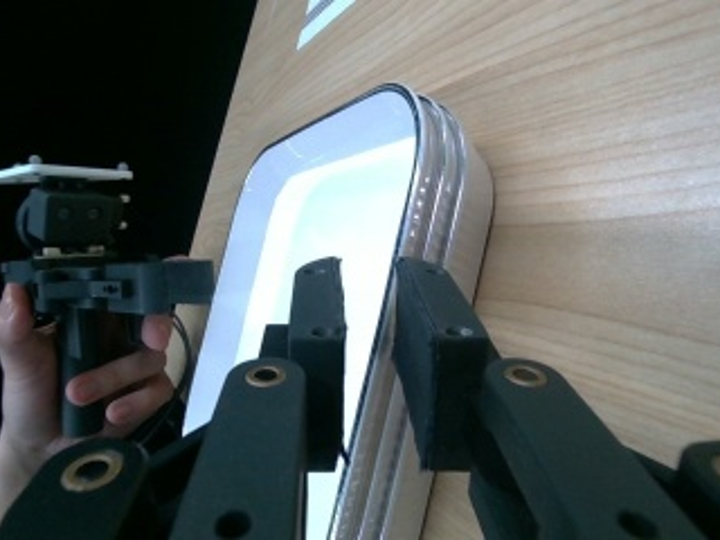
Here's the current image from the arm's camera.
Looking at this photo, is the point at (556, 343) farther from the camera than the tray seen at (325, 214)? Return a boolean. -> false
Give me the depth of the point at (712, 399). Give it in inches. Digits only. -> 3.3
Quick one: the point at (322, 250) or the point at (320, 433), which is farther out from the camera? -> point at (322, 250)
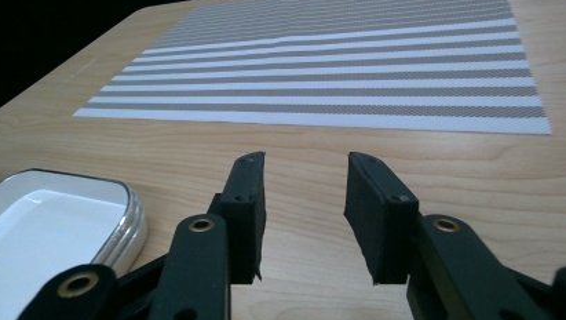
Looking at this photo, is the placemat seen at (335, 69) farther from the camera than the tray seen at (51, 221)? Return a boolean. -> true
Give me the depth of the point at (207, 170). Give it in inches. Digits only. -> 9.1
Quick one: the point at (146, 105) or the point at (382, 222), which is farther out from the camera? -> point at (146, 105)
